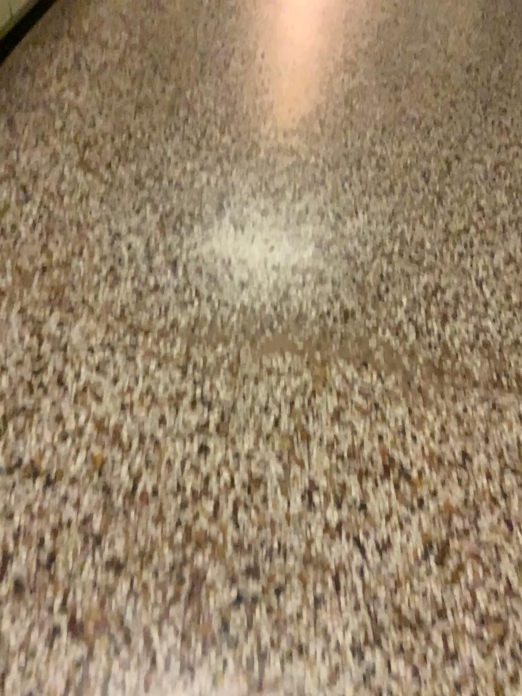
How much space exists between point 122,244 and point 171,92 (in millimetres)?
965

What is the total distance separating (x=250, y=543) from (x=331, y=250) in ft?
3.30

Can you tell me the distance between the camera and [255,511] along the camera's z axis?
4.10 ft

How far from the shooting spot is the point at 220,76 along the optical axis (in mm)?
2529

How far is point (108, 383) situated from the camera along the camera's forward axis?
1397 millimetres

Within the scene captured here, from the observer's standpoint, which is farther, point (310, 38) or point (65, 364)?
point (310, 38)

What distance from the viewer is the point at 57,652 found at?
1.02 meters

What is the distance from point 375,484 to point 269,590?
1.16 feet

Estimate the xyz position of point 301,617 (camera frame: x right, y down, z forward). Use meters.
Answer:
(0.08, 0.54, 1.12)

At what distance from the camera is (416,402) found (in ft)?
4.98

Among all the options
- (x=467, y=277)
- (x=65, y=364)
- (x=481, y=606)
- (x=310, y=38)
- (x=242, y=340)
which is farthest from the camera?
(x=310, y=38)

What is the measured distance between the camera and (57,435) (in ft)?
4.24

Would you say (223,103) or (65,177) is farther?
(223,103)

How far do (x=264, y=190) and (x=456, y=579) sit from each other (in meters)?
1.36

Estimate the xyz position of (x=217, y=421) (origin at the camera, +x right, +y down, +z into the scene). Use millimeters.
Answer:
(-101, 191, 1380)

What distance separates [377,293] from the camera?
69.7 inches

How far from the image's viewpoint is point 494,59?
3.12 meters

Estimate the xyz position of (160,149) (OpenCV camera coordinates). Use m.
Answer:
(-0.36, -0.68, 2.08)

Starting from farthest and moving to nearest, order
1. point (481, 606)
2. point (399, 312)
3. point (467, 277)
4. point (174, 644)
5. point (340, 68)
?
1. point (340, 68)
2. point (467, 277)
3. point (399, 312)
4. point (481, 606)
5. point (174, 644)

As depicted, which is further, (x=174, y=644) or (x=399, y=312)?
(x=399, y=312)

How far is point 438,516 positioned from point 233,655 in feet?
1.77

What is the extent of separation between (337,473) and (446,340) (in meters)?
0.59

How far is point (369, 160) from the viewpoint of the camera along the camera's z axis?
89.0 inches
